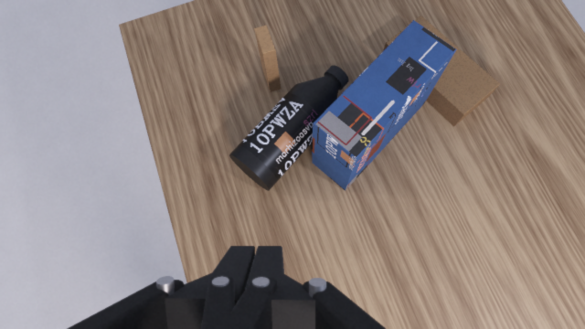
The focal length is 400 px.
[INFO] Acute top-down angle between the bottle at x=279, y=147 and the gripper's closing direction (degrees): 50
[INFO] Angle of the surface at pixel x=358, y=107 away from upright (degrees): 90
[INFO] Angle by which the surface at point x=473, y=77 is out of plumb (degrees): 90
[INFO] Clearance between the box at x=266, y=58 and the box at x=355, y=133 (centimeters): 10.1
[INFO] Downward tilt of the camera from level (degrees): 72
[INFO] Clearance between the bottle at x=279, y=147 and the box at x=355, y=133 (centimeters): 1.1
